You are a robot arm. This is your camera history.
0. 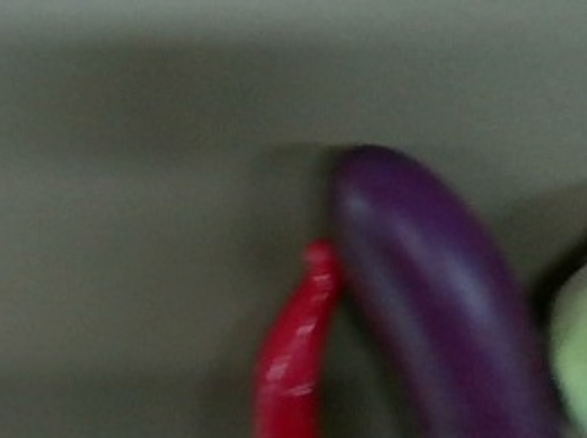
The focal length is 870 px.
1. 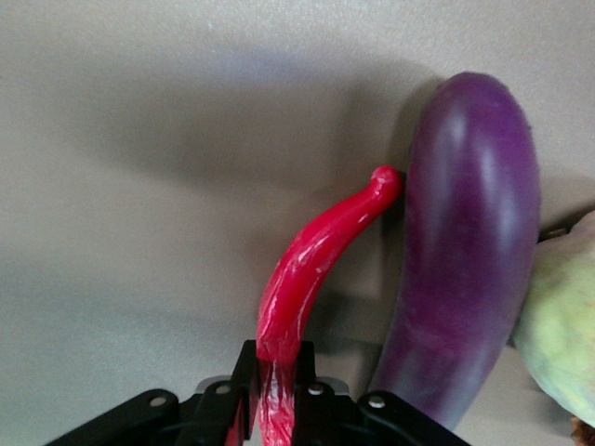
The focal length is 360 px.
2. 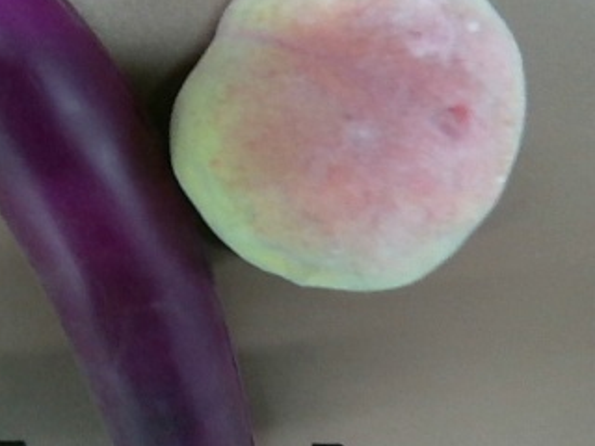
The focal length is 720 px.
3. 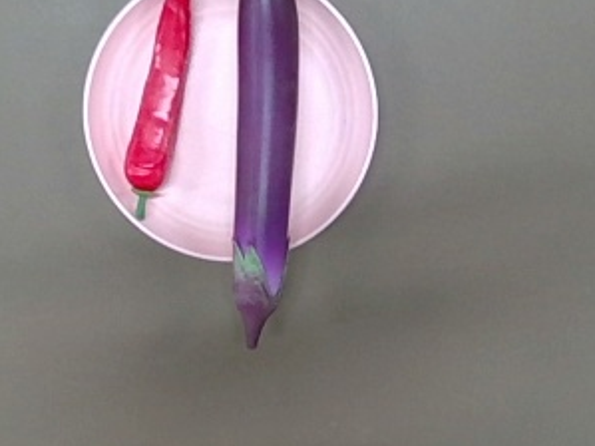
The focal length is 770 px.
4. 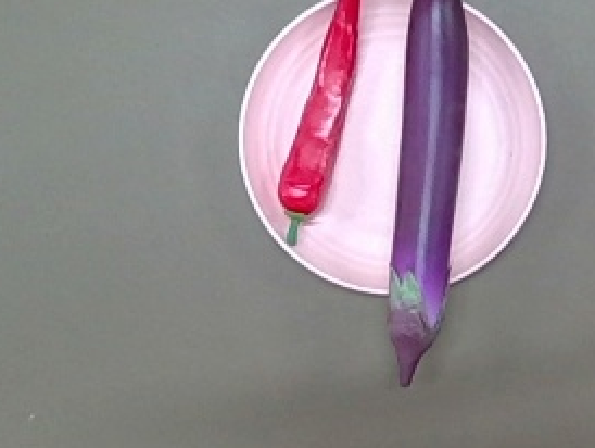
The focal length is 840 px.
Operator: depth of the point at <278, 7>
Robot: About 0.568 m.
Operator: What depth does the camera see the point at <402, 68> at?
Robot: About 0.552 m.
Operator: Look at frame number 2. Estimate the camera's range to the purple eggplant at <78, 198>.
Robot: About 0.142 m.
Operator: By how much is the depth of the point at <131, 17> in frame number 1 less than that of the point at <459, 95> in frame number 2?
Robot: 0.043 m.
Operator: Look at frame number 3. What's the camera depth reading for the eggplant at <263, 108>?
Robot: About 0.476 m.
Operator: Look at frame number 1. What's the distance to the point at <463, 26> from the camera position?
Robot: About 0.105 m.
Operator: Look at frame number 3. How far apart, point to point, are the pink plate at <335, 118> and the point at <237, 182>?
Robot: About 0.088 m.
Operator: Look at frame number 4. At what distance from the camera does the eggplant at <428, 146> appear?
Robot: About 0.494 m.
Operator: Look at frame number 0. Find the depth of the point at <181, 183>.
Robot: About 0.239 m.
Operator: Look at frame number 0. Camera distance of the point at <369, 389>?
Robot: About 0.268 m.
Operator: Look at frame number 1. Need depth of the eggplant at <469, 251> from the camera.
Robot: About 0.101 m.
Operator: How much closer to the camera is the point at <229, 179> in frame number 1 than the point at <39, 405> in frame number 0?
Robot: 0.127 m.
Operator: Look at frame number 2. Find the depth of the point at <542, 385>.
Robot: About 0.263 m.
